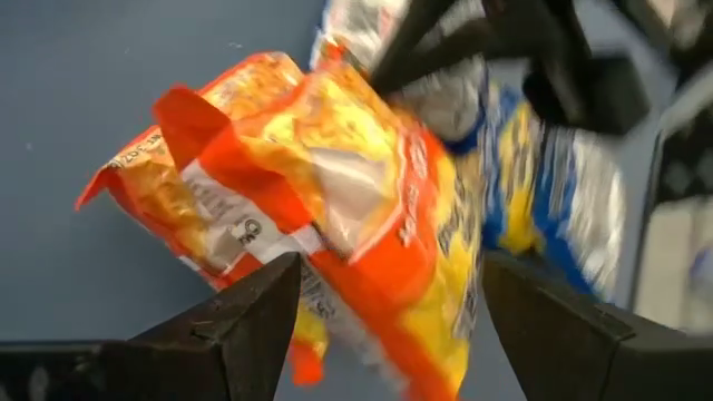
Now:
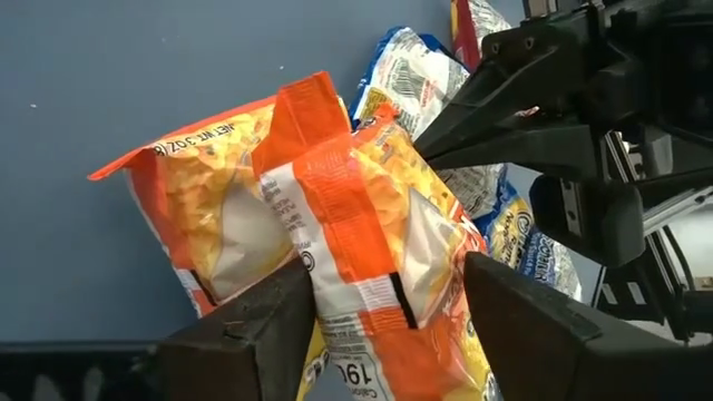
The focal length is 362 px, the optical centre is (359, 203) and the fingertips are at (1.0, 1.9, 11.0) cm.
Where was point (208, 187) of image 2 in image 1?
[172, 182]
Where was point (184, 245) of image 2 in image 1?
[174, 237]
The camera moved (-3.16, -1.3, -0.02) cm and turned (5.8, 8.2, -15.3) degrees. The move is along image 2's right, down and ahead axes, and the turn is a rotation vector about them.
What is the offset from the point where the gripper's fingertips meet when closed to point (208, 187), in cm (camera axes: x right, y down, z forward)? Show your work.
In image 1: (172, 182)
Lens distortion: small
Corrected for the turn = (172, 182) rotated by (-5.8, -8.2, 15.3) degrees = (112, 158)
Parallax in x = 112 − 208 = -96 px
Pixels from centre = 112 − 359 = -247 px
Depth = (focal length × move right − pixels from centre × move ahead) / parallax = (362 × (-3.16) − (-247) × (-0.02)) / (-96) = (-1143.92 − 4.94) / (-96) = -1148.86 / (-96) = 12.0 cm
Right of the camera = (x − centre x) × depth / focal length = (208 − 359) × 12.0 / 362 = -5.0 cm
Down from the camera = (y − centre y) × depth / focal length = (187 − 203) × 12.0 / 362 = -0.5 cm
From the fingertips = (right, down, depth) − fingertips = (-5.0, -0.5, 12.0) − (1.0, 1.9, 11.0) = (-6.0, -2.4, 1.0) cm
Between the fingers? no
